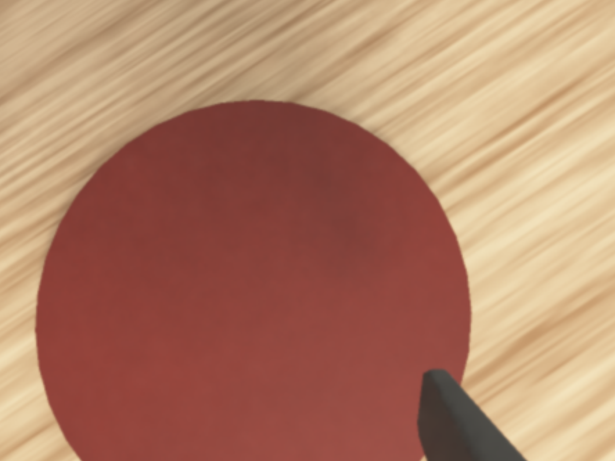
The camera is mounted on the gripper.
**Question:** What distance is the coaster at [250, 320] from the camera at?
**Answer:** 132 mm

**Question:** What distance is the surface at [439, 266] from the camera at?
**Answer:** 132 mm

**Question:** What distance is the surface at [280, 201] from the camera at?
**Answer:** 138 mm

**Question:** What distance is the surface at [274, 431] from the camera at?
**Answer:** 126 mm

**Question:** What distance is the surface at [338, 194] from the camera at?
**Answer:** 137 mm

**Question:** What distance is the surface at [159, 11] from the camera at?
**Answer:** 156 mm

